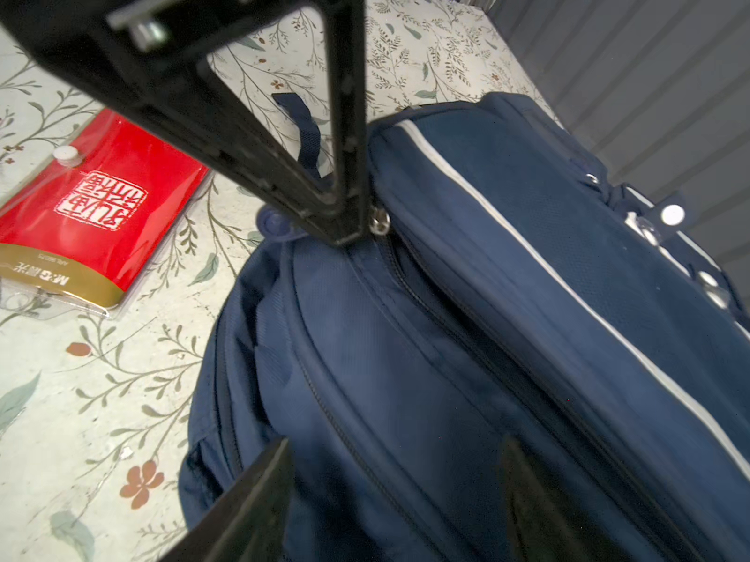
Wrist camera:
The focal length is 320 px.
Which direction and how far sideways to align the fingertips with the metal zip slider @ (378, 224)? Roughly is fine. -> 0.01m left.
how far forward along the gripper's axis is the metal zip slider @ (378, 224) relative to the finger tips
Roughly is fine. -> 0.04m.
